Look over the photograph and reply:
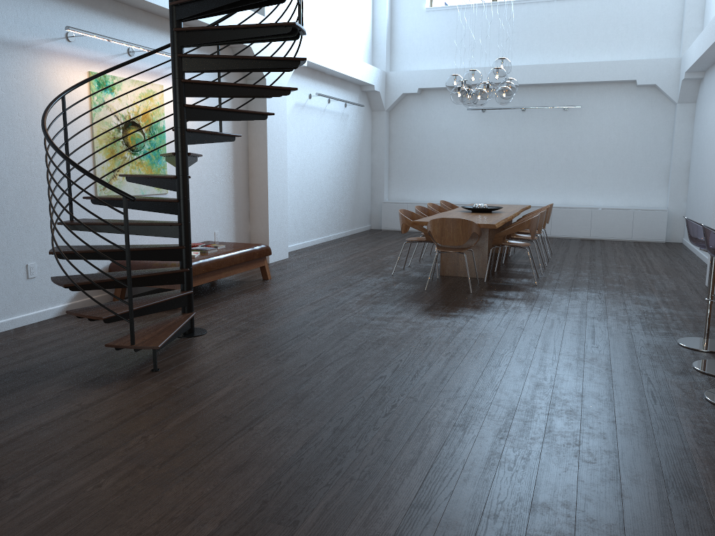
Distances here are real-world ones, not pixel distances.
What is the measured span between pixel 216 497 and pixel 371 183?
11.4 metres

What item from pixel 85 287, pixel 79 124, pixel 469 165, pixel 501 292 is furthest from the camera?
pixel 469 165

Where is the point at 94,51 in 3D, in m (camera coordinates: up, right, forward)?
(2.08, -2.52, 5.95)

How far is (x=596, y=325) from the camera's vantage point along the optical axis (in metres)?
5.51

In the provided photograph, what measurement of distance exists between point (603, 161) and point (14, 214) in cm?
1050

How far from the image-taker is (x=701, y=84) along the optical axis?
10725 mm

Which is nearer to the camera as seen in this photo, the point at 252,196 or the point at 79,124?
the point at 79,124

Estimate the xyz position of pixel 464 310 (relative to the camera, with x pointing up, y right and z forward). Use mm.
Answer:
(-418, 1044, 6033)

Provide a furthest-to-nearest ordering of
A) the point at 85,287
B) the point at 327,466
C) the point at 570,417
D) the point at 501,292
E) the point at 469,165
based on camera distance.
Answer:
the point at 469,165, the point at 501,292, the point at 85,287, the point at 570,417, the point at 327,466

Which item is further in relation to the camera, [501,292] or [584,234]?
[584,234]

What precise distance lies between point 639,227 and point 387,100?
5672mm

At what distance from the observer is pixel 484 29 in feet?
41.2

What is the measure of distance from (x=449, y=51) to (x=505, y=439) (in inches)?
438

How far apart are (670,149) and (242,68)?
31.7 feet

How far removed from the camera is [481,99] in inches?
315

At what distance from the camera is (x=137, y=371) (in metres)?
4.21

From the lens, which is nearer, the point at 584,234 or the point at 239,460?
the point at 239,460

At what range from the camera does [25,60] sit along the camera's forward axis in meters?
5.24

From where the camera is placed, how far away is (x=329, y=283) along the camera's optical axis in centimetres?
738

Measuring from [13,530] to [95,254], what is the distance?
2734 millimetres

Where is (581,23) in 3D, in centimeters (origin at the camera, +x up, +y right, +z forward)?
(471, 431, 1191)

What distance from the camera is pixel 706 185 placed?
9.61 meters

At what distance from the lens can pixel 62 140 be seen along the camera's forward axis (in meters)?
5.65
